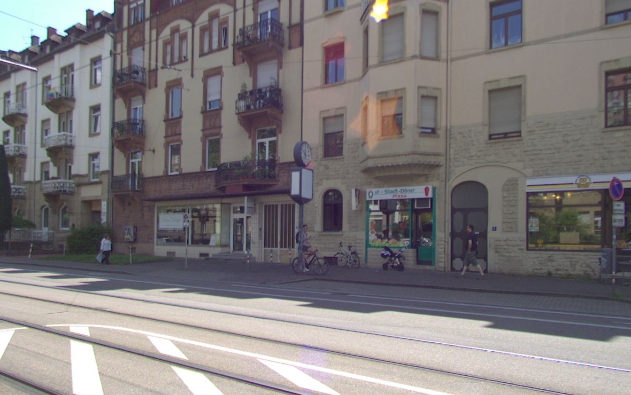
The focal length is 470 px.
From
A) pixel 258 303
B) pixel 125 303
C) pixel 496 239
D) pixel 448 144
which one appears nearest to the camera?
pixel 125 303

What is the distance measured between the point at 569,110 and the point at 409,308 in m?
10.9

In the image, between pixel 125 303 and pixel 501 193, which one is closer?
pixel 125 303

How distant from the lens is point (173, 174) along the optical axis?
30.8 metres

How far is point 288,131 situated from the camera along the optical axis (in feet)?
79.7

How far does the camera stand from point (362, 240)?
69.8 ft

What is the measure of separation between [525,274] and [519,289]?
3.69 meters

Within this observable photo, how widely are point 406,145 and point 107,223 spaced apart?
22.7 metres

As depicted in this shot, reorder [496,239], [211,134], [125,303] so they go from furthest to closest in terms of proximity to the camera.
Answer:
[211,134], [496,239], [125,303]

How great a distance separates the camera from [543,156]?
1776 centimetres

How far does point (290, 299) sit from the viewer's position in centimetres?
1223

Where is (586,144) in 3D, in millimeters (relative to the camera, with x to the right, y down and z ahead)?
(9429, -1764, 17087)

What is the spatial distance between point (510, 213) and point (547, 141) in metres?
2.82

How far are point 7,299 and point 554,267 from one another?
17.1 meters

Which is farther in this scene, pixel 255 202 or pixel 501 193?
pixel 255 202

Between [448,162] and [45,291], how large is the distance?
49.5ft

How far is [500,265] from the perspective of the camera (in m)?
18.2

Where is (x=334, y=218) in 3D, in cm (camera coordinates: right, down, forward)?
(105, 113, 2564)

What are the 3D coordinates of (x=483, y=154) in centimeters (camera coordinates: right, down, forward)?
(656, -161, 1887)

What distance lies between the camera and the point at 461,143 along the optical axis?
19.4 metres

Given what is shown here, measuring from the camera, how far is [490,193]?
18604 mm

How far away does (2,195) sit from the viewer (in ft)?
103

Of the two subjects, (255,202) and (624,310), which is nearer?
(624,310)
